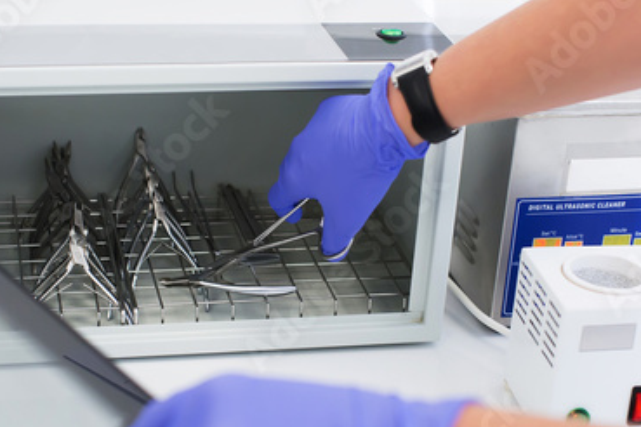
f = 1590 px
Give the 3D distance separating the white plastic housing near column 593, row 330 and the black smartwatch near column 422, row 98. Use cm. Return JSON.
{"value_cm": 19.2}

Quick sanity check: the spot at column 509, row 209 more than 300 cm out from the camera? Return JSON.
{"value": false}

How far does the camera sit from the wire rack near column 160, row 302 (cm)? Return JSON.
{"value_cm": 113.2}

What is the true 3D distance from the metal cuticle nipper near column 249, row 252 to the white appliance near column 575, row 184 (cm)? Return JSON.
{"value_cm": 24.2}

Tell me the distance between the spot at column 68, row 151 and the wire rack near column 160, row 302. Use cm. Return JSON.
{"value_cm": 16.9}

